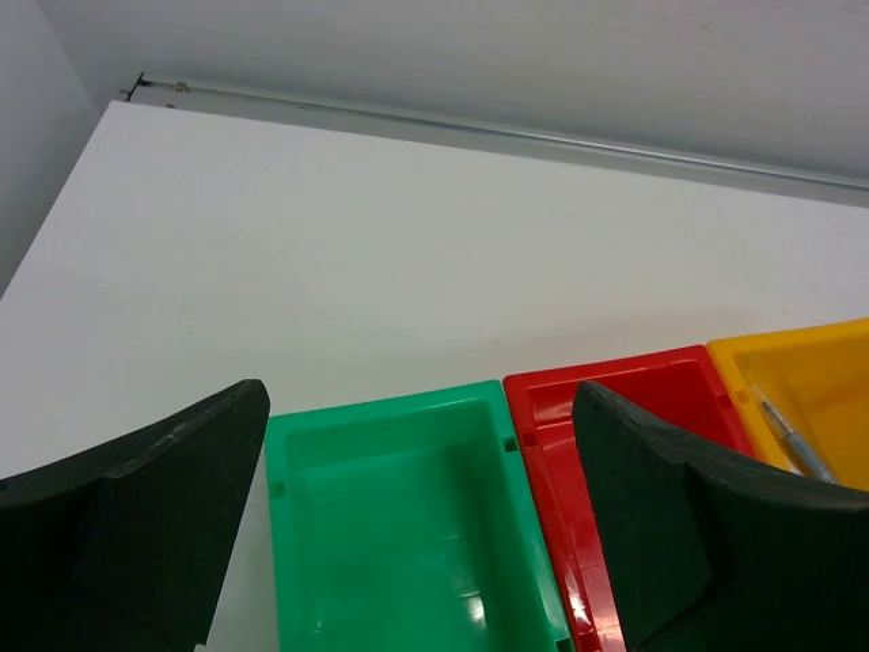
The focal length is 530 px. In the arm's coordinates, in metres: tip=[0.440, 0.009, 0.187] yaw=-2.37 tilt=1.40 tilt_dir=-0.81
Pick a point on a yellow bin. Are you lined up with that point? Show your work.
Yellow bin: at (809, 372)
Where the gripper would land, going straight down: (400, 516)
Offset right in the picture ≈ 0.269 m
Offset up in the picture ≈ 0.091 m
Picture right, in the arm's axes = (cos(yaw), sin(yaw)) = (cos(-2.37), sin(-2.37)) = (-0.717, -0.697)
Picture up, in the arm's axes = (-sin(yaw), cos(yaw)) = (0.697, -0.717)
Move = offset right · picture right + offset up · picture up = 0.269 · (-0.717, -0.697) + 0.091 · (0.697, -0.717) = (-0.129, -0.253) m
Goal = tip + move = (0.440, 0.009) + (-0.129, -0.253) = (0.311, -0.244) m
Distance to move = √((-0.129)² + (-0.253)²) = 0.284 m
Lined up (within 0.02 m)? 0.284 ≥ 0.02, so no
